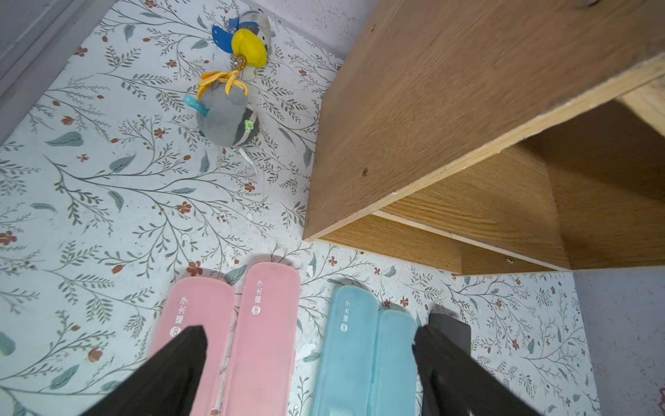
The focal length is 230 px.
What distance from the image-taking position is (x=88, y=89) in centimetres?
30.0

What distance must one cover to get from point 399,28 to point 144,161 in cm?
32.9

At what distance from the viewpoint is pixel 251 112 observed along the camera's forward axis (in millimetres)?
308

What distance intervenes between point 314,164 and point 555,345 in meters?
0.63

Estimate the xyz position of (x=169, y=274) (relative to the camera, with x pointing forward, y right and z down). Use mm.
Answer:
(280, -177, 77)

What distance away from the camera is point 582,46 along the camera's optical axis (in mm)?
87

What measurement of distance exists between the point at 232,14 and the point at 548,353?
88.1 centimetres

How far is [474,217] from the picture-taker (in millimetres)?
253

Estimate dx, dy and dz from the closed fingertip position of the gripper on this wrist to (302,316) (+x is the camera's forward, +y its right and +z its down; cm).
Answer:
(22.8, -2.0, 9.3)

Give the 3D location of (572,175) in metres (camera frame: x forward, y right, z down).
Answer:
(0.313, 0.345, -0.038)

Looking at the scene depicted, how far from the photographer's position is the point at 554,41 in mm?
95

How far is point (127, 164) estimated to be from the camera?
29.4 centimetres

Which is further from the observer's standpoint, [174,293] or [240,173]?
[240,173]

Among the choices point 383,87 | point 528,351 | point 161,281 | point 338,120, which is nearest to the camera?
point 383,87

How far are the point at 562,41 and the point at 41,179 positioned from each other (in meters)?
0.44

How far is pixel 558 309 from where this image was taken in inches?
20.98

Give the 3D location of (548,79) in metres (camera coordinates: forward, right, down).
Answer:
(0.094, 0.095, -0.048)

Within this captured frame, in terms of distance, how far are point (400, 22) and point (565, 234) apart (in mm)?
328

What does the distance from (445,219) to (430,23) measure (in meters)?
0.16

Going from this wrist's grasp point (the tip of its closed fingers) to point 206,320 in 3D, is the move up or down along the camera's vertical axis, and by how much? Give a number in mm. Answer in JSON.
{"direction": "down", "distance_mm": 71}

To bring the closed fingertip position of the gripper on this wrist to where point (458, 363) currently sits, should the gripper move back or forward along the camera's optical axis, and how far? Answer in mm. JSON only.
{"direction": "back", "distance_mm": 23}

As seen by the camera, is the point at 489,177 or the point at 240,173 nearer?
the point at 489,177

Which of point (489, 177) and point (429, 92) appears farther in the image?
point (489, 177)

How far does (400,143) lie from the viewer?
17.9 cm

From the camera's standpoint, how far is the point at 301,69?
1.452ft

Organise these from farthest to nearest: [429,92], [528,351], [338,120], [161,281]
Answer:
1. [528,351]
2. [338,120]
3. [161,281]
4. [429,92]

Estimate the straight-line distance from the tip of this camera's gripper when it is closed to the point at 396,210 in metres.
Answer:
0.15
